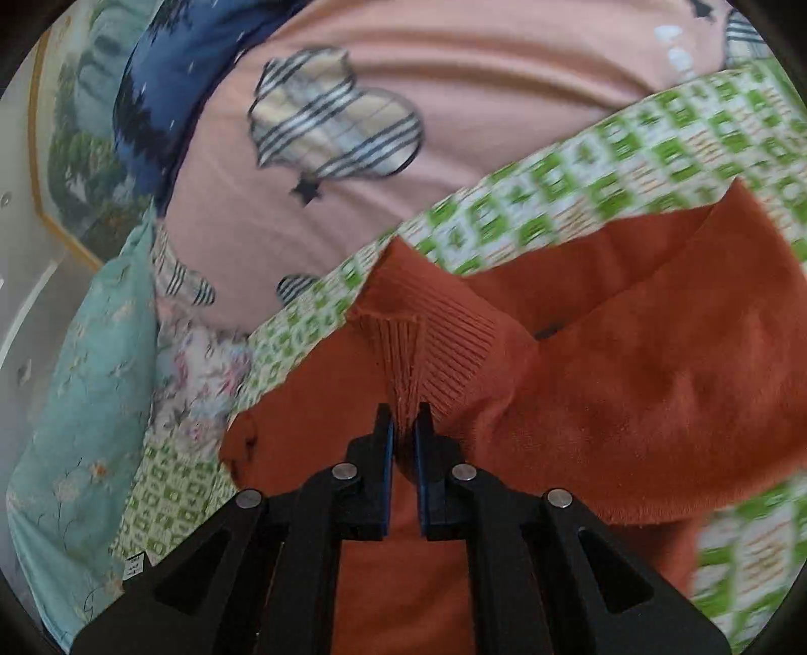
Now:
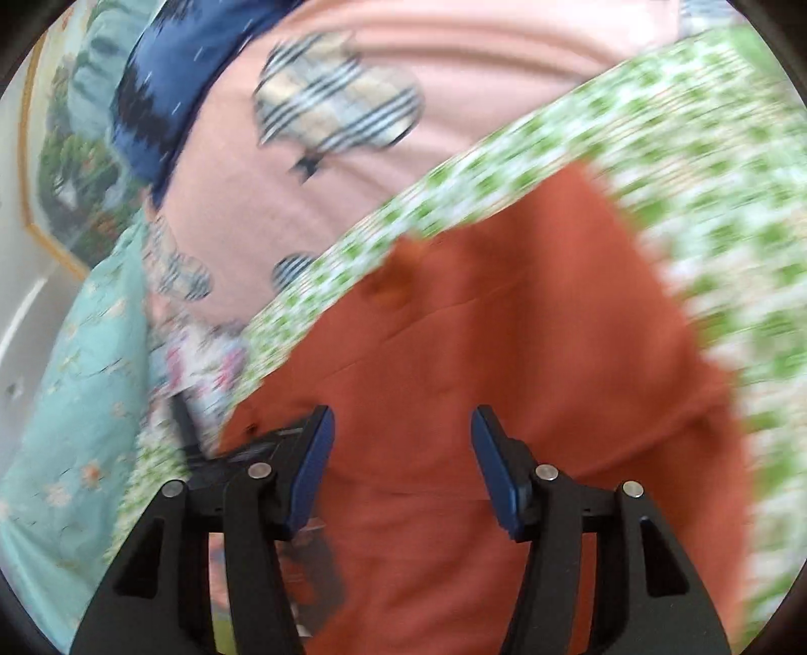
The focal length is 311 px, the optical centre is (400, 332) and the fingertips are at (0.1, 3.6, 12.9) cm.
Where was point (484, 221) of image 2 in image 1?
[489, 269]
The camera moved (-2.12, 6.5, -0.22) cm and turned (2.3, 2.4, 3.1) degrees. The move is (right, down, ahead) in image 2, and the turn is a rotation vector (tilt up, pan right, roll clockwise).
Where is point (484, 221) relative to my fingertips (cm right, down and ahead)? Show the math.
Same point in image 1: (489, 269)
Lens distortion: too large to triangulate
Estimated depth ~ 28.8 cm
Right of the camera ~ 8.4 cm
Down from the camera ~ -11.1 cm
From the fingertips = (right, down, depth) - fingertips = (8.4, -11.1, 28.8) - (0.1, 3.6, 12.9) = (8.3, -14.7, 15.9) cm
Between the fingers? no
